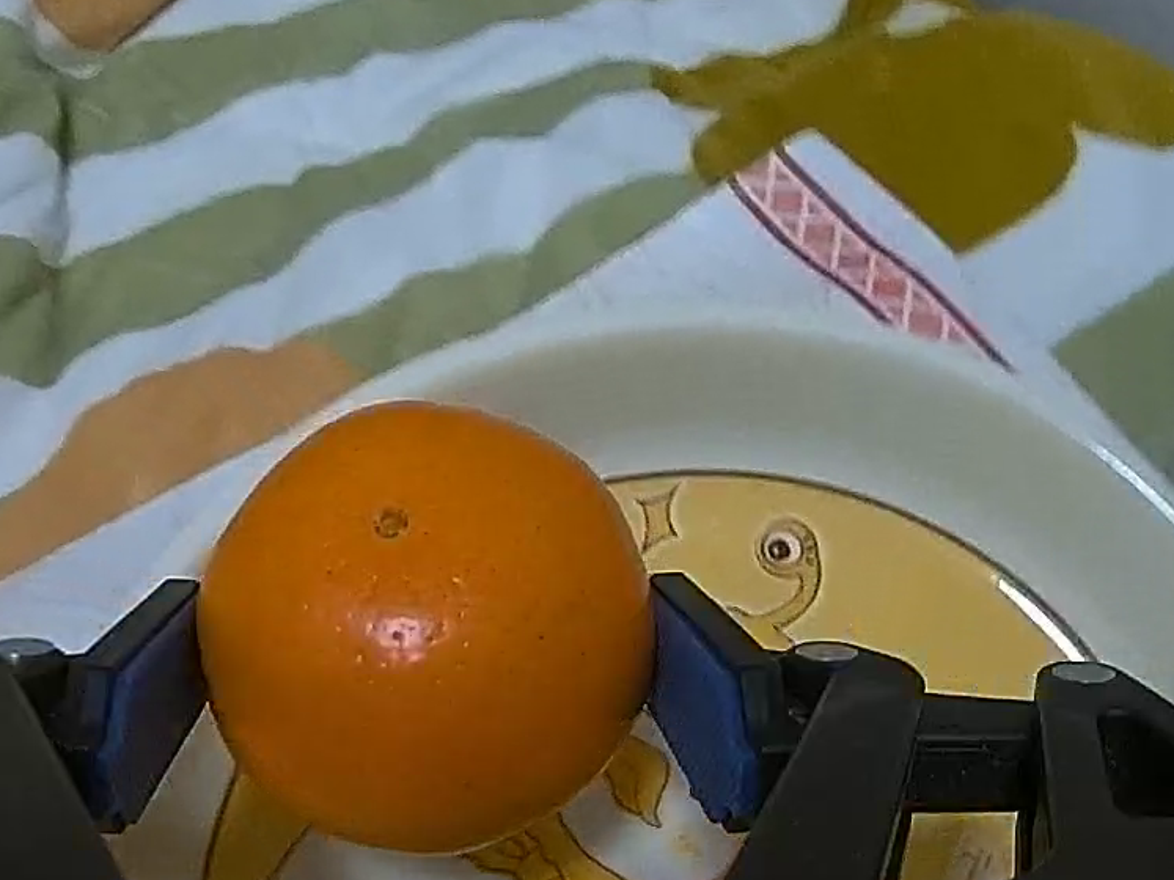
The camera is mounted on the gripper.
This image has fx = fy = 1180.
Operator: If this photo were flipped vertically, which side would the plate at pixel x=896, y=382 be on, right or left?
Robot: Right
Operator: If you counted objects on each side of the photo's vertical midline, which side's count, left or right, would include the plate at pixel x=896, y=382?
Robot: Right
